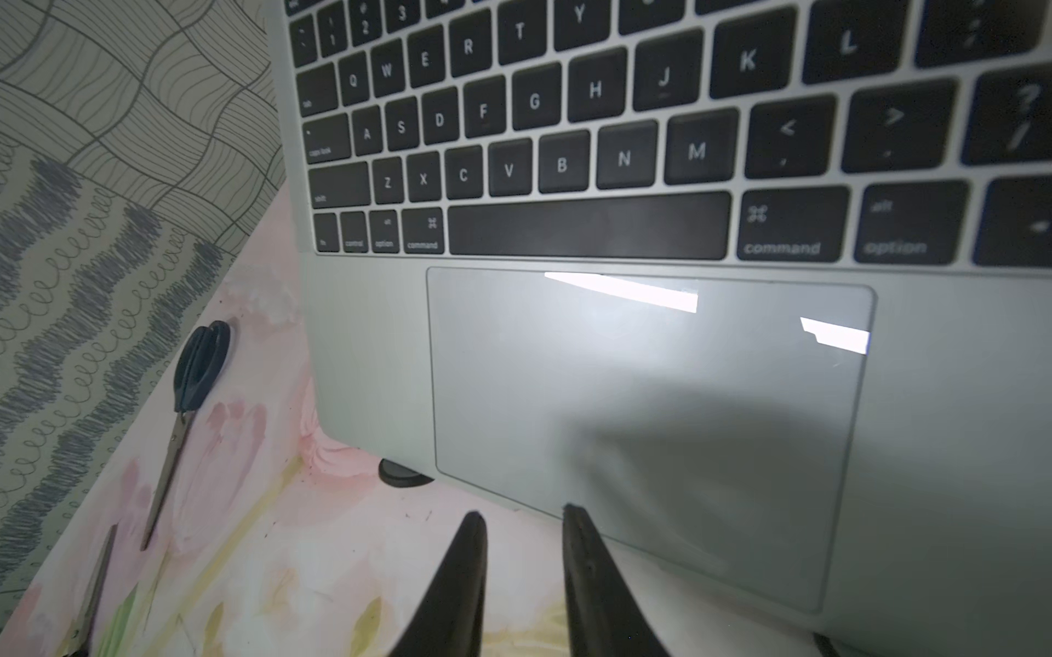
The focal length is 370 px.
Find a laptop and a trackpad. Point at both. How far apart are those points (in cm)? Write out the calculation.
Laptop: pixel (674, 236), depth ≈ 10.4 cm
Trackpad: pixel (648, 400), depth ≈ 11.5 cm
Difference in the image plane ≈ 4.6 cm
Depth difference = 11.5 - 10.4 = 1.1 cm
Straight-line distance = sqrt(difference in the image plane^2 + depth difference^2) = sqrt(4.6^2 + 1.1^2) = 4.7 cm
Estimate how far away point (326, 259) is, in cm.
17.8
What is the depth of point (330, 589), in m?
0.185
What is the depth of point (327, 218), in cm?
17.2
